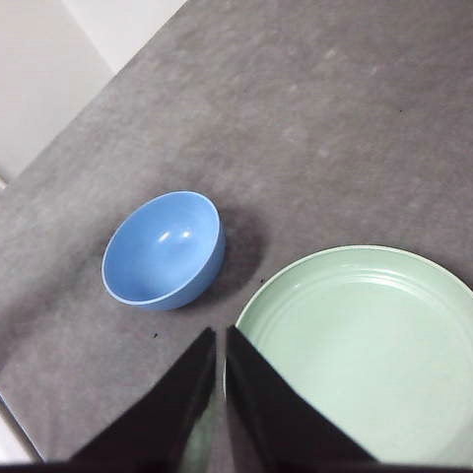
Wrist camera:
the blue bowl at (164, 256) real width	130 mm
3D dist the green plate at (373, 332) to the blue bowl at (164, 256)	242 mm
